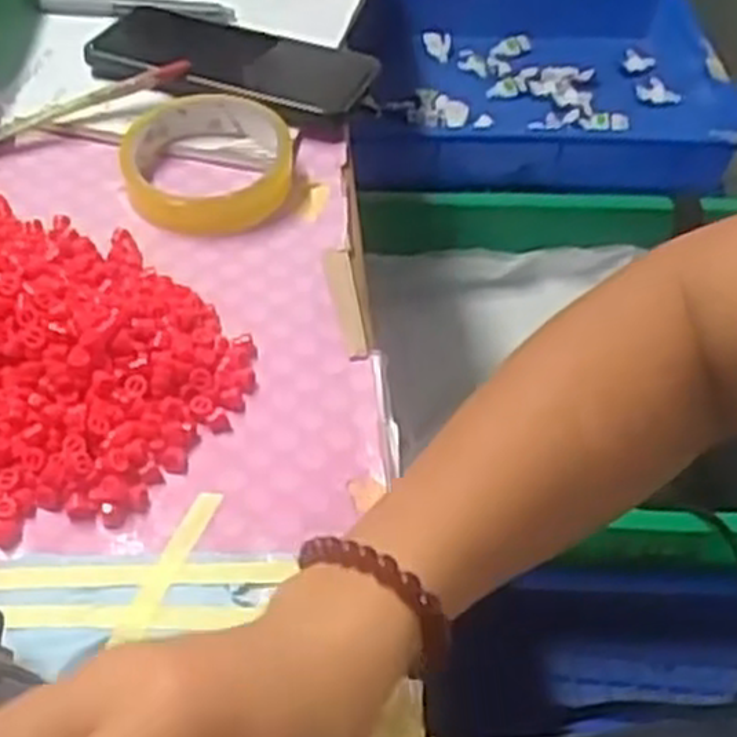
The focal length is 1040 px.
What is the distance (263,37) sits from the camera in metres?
0.676

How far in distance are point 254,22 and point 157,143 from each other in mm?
148

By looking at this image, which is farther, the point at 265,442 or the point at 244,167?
the point at 244,167

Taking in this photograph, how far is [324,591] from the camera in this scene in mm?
307

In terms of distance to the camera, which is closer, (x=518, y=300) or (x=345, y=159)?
(x=345, y=159)

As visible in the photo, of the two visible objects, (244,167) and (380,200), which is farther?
(380,200)

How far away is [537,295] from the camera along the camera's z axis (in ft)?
3.339

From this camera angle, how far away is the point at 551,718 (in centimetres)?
79.6

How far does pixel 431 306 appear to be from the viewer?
996 mm

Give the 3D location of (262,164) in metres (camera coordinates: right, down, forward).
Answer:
(-0.060, -0.112, 0.578)

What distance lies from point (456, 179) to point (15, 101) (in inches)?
27.77

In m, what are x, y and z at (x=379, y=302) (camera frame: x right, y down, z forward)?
(0.007, -0.060, 0.983)

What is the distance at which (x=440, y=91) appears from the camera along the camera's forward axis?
1.380 meters

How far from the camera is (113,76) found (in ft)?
2.093

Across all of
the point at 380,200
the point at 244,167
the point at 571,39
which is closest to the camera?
the point at 244,167

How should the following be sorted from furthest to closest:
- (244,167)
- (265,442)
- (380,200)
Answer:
(380,200), (244,167), (265,442)

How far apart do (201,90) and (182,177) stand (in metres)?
0.067

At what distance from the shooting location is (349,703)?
268 mm

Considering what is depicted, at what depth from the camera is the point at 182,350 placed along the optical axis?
45.5 cm

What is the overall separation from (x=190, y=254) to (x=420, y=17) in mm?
1057

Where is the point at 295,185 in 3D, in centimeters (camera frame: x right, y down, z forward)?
(-4.2, -9.9, 57.3)

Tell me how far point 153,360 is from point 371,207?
525mm

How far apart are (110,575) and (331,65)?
0.389 metres
